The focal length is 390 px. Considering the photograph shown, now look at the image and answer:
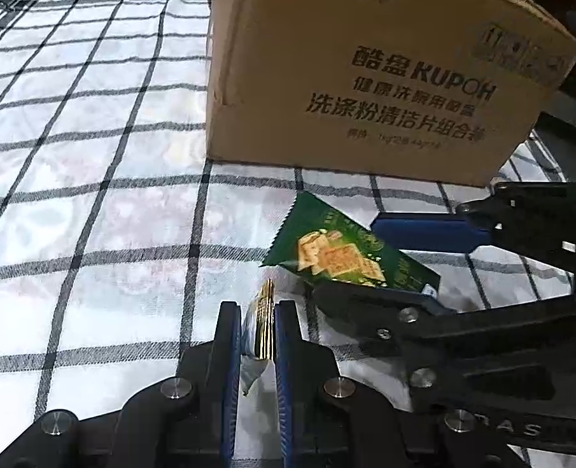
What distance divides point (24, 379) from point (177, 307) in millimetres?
81

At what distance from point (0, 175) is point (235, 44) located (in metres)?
0.16

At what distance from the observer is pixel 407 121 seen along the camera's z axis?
0.760ft

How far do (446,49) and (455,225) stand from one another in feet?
0.34

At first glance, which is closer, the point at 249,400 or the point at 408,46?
the point at 249,400

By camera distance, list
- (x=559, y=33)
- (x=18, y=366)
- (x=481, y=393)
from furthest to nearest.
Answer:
(x=559, y=33) > (x=18, y=366) > (x=481, y=393)

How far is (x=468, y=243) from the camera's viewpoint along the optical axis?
163 mm

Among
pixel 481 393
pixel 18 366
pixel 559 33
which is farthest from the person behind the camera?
pixel 559 33

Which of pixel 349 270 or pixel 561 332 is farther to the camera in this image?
pixel 349 270

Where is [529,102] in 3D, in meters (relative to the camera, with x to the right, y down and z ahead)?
(0.173, -0.089, 0.228)

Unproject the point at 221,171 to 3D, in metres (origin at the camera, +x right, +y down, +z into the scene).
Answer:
(-0.041, -0.039, 0.239)

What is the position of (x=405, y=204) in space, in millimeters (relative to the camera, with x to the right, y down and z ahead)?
(82, -20, 265)

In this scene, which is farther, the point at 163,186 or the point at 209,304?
the point at 163,186

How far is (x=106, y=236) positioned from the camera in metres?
0.19

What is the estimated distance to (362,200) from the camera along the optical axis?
25.6 centimetres

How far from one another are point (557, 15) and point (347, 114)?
277.2 cm

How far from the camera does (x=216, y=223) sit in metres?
0.21

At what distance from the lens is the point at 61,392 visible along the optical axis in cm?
13.6

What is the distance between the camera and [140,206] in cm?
20.7

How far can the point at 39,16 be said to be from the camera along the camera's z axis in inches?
12.82

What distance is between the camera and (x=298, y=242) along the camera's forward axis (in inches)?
6.65

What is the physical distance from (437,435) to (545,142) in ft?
9.08

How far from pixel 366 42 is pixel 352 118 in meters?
0.05
